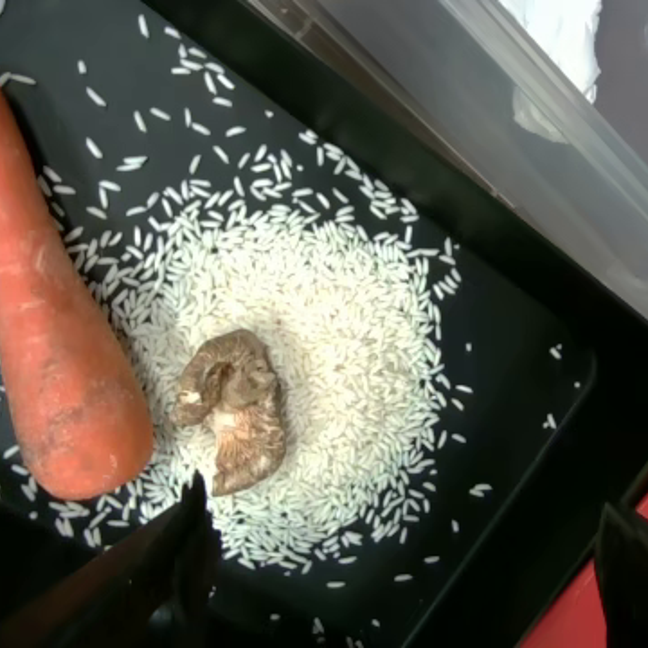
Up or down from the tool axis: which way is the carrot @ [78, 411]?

down

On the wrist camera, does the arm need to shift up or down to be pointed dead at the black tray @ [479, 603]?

down

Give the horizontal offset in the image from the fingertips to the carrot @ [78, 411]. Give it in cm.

left 9.0

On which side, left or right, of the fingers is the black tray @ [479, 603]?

right

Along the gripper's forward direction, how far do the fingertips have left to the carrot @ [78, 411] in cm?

6.4

